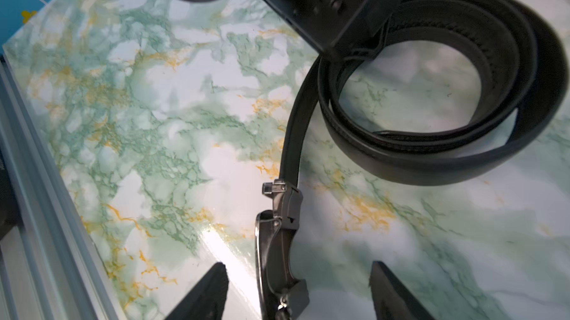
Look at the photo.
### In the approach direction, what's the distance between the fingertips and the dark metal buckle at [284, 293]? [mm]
10mm

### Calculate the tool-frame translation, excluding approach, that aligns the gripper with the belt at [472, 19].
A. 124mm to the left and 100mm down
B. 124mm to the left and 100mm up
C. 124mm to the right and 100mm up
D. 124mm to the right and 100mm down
C

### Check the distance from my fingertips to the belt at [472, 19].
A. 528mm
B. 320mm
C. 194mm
C

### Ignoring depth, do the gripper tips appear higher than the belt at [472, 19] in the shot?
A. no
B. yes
A

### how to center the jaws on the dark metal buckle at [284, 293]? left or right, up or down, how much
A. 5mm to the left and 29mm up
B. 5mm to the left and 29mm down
B

